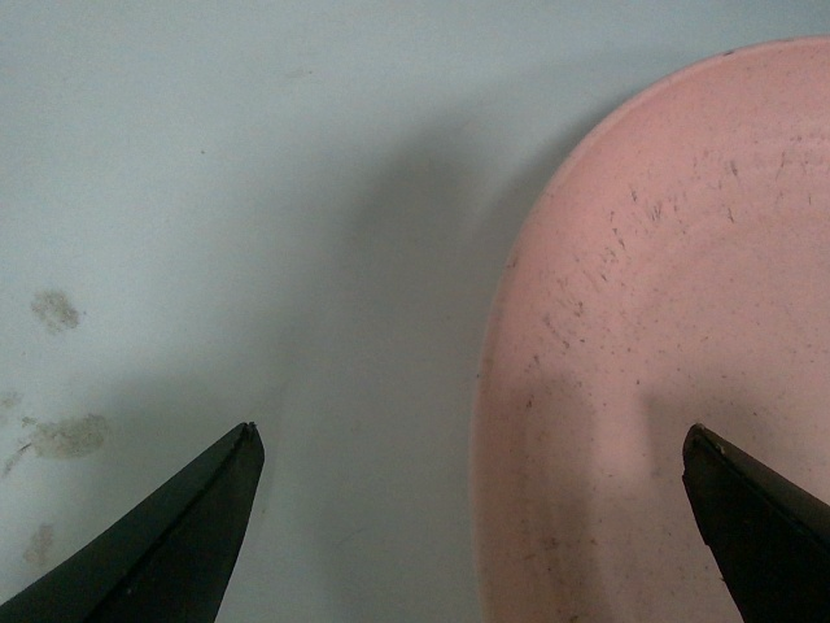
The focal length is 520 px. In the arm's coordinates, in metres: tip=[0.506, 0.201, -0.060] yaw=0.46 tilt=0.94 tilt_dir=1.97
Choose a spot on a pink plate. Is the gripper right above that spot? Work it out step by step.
Pink plate: pixel (649, 338)
Going straight down, the gripper lands at: (460, 428)
Offset right in the image ≈ 0.050 m
Offset up in the image ≈ 0.026 m
Image right, in the arm's axes = (cos(yaw), sin(yaw)) = (cos(0.46), sin(0.46)) = (0.896, 0.444)
Image up, in the arm's axes = (-sin(yaw), cos(yaw)) = (-0.444, 0.896)
Move = offset right · image right + offset up · image up = 0.050 · (0.896, 0.444) + 0.026 · (-0.444, 0.896) = (0.033, 0.045) m
Goal = tip + move = (0.506, 0.201) + (0.033, 0.045) = (0.539, 0.246) m
Length of the move = √(0.033² + 0.045²) = 0.056 m
Lined up (within 0.02 m)? 0.056 ≥ 0.02, so no
